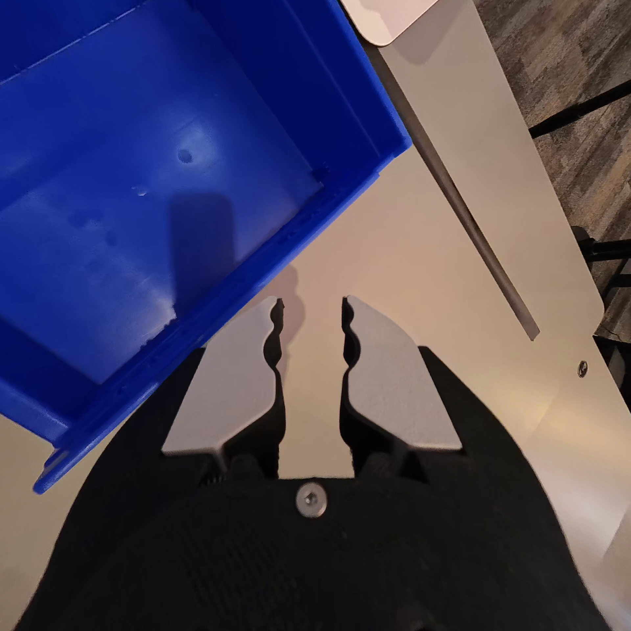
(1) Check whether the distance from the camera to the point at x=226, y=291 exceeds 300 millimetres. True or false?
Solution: False
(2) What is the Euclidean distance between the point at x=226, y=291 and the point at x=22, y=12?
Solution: The distance is about 194 millimetres.
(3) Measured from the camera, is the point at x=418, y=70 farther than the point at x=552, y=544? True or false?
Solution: True
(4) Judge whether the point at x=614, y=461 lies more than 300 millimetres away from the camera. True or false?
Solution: True
